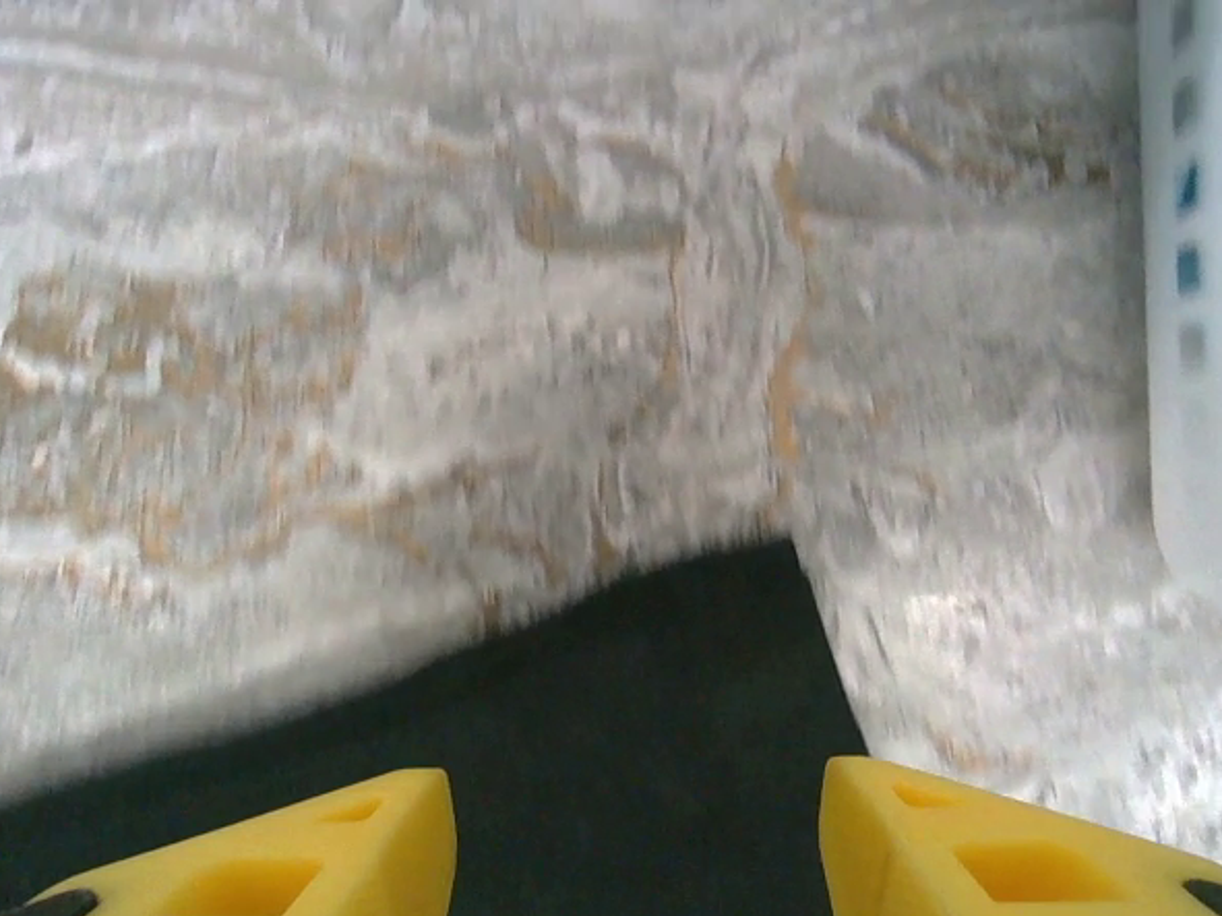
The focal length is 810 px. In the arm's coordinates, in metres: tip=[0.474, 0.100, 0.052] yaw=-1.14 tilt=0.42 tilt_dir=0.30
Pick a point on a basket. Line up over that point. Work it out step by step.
Basket: pixel (1212, 52)
Spot straight below the gripper: (625, 719)
Error right in the image ≈ 0.072 m
Error up in the image ≈ 0.087 m
Image right, in the arm's axes = (cos(yaw), sin(yaw)) = (cos(-1.14), sin(-1.14)) = (0.418, -0.909)
Image up, in the arm's axes = (-sin(yaw), cos(yaw)) = (0.909, 0.418)
Move = error right · image right + error up · image up = 0.072 · (0.418, -0.909) + 0.087 · (0.909, 0.418) = (0.109, -0.029) m
Goal = tip + move = (0.474, 0.100) + (0.109, -0.029) = (0.583, 0.071) m
Length of the move = √(0.109² + (-0.029)²) = 0.113 m
Already lined up (within 0.02 m)? 0.113 ≥ 0.02, so no
